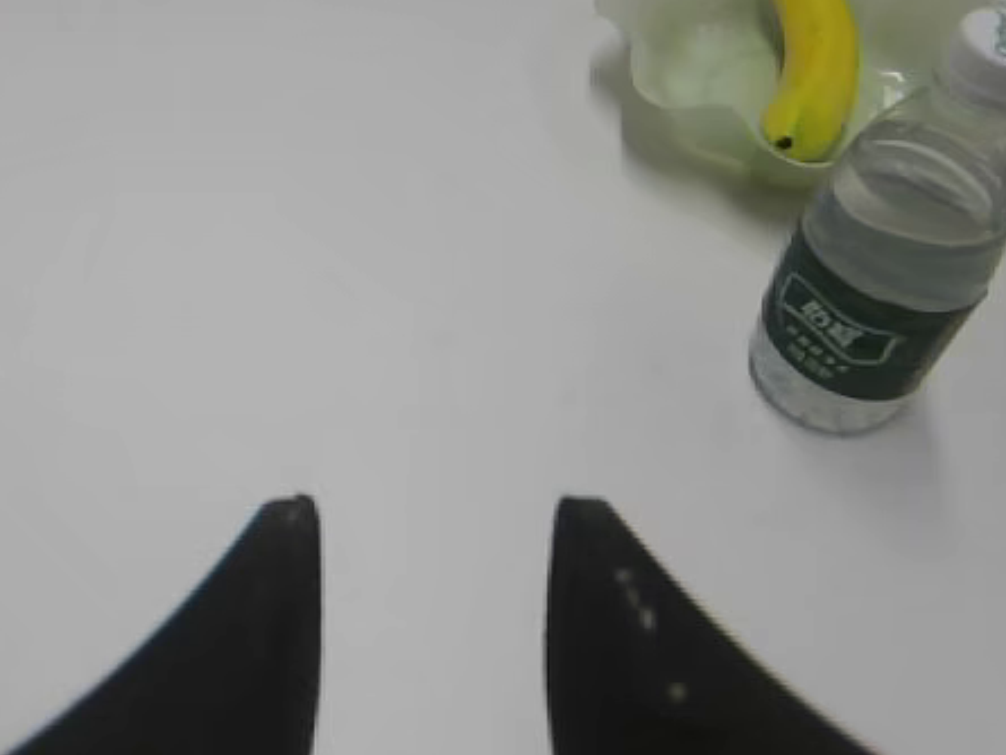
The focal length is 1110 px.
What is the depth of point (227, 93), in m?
0.559
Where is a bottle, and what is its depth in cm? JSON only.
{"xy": [887, 265], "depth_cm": 37.1}
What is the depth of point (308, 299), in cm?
46.7
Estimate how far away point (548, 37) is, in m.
0.607
